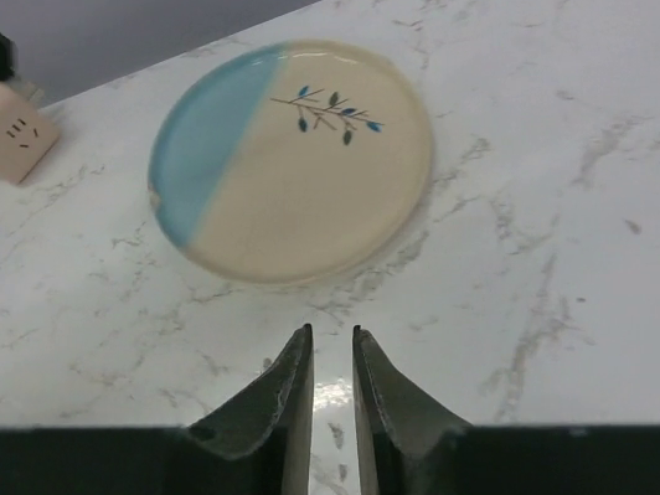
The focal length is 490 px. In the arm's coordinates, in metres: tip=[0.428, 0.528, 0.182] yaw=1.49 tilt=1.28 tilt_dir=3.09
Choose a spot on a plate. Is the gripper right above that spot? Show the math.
Plate: at (290, 159)
Spot straight below the gripper: (362, 412)
Error right in the picture ≈ -0.049 m
Error up in the picture ≈ 0.180 m
Picture right, in the arm's axes = (cos(yaw), sin(yaw)) = (cos(1.49), sin(1.49)) = (0.081, 0.997)
Picture up, in the arm's axes = (-sin(yaw), cos(yaw)) = (-0.997, 0.081)
Move = error right × picture right + error up × picture up = -0.049 × (0.081, 0.997) + 0.180 × (-0.997, 0.081) = (-0.183, -0.034) m
Goal = tip + move = (0.428, 0.528) + (-0.183, -0.034) = (0.245, 0.494) m
Length of the move = √((-0.183)² + (-0.034)²) = 0.186 m
Lined up (within 0.02 m)? 0.186 ≥ 0.02, so no
